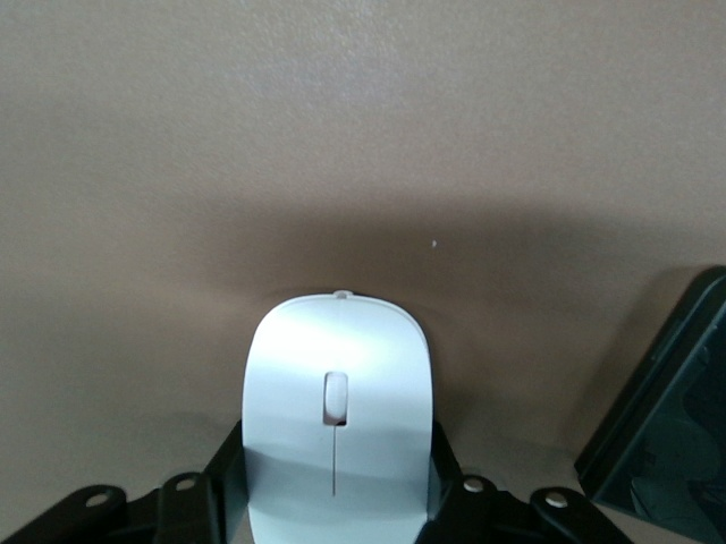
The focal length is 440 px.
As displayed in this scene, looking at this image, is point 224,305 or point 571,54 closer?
point 571,54

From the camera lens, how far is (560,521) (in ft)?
0.316

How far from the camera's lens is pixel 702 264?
0.132 meters

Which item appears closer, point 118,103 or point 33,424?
point 118,103

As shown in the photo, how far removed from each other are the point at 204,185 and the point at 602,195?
11.8 cm

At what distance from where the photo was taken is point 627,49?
115 mm

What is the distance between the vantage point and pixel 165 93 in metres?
0.126

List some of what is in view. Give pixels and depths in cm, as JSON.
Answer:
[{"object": "small white glossy oval mouse", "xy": [336, 431], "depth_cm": 13.4}]

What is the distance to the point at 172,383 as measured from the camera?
15.5 centimetres

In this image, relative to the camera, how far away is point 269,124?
0.415 ft

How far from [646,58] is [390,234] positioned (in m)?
0.083

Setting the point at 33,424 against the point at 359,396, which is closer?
the point at 359,396

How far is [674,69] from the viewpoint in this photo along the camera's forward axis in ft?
0.381

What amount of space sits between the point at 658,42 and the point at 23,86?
0.583 feet

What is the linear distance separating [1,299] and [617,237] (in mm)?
202

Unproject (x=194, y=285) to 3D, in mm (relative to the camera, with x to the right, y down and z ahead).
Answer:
(-56, 3, 143)

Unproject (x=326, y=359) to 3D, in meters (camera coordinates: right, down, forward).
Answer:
(-0.012, 0.025, 0.133)

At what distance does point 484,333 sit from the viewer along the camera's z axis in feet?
0.468
